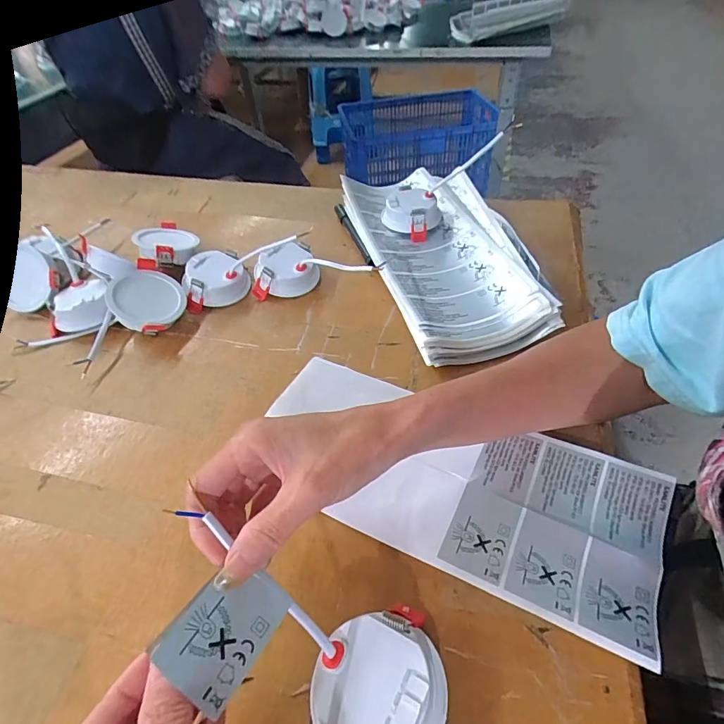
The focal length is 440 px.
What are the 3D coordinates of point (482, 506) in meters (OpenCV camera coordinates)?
(0.084, 0.101, 0.303)

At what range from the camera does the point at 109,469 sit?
0.346 meters

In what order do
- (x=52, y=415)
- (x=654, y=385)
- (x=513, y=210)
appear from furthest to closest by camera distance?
(x=513, y=210) → (x=52, y=415) → (x=654, y=385)

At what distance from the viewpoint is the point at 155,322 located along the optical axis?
0.427 metres

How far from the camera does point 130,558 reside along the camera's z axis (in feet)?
0.979

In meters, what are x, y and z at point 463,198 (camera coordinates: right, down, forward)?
(0.128, -0.208, 0.555)

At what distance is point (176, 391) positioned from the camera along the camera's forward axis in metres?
0.397

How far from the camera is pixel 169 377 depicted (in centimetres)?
40.9

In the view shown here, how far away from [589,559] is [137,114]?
1327 millimetres

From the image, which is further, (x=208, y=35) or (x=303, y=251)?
(x=208, y=35)

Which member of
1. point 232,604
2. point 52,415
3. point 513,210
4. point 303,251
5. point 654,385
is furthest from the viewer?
point 513,210

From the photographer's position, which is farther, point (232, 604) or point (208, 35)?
point (208, 35)

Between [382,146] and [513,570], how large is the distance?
84.89 inches

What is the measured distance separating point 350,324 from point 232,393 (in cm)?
13.8

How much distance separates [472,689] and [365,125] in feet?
8.747

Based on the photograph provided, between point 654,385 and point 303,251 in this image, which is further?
point 303,251

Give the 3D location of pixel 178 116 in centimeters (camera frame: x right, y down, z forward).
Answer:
(-48.3, -64.7, 114.9)

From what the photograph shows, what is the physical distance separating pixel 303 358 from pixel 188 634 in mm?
257

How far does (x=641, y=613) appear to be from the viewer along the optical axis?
0.257m

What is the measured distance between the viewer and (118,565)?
29.6 cm

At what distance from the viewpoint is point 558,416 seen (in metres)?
0.313

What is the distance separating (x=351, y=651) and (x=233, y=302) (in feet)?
1.174

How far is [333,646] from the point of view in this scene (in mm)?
229
